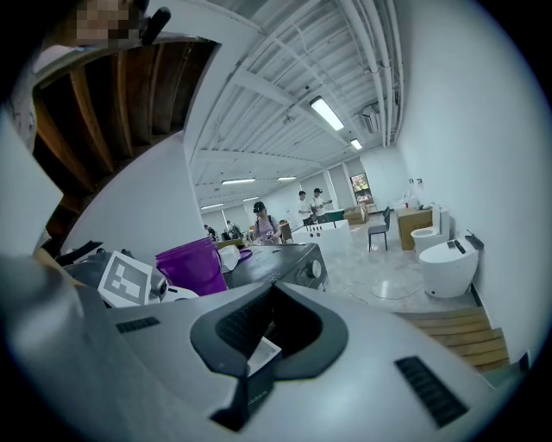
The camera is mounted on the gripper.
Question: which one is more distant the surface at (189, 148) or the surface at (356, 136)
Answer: It's the surface at (356, 136).

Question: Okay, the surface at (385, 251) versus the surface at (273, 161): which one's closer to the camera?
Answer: The surface at (385, 251) is nearer the lens.

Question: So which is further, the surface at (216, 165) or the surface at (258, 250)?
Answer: Looks like the surface at (216, 165).

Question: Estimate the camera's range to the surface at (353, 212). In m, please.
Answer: About 4.30 meters.

